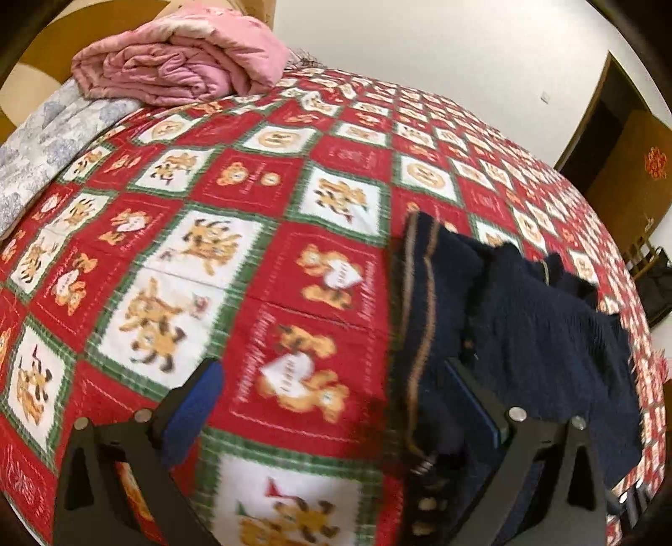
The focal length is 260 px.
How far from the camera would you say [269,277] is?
6.63 inches

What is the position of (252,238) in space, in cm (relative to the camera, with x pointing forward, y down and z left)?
(18.6, -3.6, 5.8)

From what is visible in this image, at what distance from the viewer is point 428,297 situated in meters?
0.17

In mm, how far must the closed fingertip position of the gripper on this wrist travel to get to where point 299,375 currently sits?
22

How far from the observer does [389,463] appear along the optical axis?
0.370 feet

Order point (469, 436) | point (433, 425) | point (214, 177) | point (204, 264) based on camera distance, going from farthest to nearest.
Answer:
point (214, 177)
point (204, 264)
point (433, 425)
point (469, 436)

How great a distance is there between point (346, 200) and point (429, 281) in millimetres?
110

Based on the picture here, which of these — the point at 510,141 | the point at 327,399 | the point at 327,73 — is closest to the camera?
the point at 327,399

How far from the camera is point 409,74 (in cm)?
119.1

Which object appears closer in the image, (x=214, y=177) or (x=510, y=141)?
(x=214, y=177)

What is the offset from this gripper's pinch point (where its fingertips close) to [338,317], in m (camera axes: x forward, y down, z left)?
(0.031, -0.015, -0.006)

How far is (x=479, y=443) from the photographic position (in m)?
0.06

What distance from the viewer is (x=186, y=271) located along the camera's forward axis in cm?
15.7

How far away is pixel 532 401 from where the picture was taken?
127 mm

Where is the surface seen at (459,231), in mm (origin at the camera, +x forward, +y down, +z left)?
(242, -58, -138)

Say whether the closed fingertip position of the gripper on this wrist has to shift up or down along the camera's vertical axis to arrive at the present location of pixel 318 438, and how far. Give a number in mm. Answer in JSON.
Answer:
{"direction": "down", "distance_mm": 44}

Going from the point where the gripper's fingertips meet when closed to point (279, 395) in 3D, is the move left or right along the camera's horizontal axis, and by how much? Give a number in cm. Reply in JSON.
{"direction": "left", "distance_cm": 2.6}

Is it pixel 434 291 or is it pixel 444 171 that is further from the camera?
pixel 444 171

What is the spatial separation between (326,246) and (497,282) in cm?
14.6

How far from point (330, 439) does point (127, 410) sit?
11.4 centimetres

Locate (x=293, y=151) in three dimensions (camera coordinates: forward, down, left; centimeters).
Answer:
(26.3, -15.3, 4.0)

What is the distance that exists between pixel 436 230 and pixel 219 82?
47.2 centimetres

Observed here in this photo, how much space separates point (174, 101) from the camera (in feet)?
1.07

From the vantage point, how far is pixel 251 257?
0.17 metres

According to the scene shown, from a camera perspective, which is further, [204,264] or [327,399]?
[204,264]

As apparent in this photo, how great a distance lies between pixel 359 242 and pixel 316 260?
0.04m

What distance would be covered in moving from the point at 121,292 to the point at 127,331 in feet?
0.11
